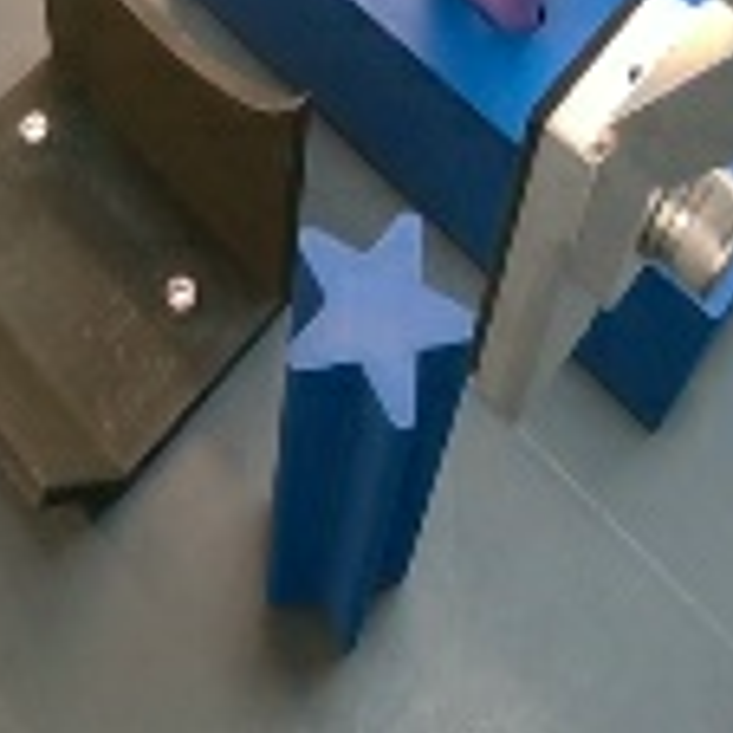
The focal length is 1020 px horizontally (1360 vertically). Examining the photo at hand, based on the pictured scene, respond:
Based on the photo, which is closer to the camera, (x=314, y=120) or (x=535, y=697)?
(x=535, y=697)

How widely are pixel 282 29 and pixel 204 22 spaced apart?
0.04 metres

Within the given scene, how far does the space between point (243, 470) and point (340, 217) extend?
0.271 ft

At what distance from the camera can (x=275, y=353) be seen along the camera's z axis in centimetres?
33.3

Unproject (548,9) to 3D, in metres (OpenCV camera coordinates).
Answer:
(0.059, -0.089, 0.342)

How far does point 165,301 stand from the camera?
1.073 feet

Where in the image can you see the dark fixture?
(68, 256)

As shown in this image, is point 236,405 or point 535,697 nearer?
point 535,697

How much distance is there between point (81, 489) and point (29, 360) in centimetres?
4.9

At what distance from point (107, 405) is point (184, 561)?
4.4cm

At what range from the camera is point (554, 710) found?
0.30 m

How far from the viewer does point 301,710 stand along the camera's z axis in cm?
28.8

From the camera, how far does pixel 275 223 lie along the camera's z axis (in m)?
0.31

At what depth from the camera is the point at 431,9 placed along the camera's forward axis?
1.101 ft

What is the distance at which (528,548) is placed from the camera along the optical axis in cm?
31.8

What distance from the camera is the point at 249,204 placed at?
317 mm

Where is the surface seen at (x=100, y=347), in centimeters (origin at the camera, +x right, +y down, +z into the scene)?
(-8.6, -0.5, 31.7)

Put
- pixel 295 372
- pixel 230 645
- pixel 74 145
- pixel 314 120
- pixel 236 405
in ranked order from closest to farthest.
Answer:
pixel 295 372
pixel 230 645
pixel 236 405
pixel 74 145
pixel 314 120
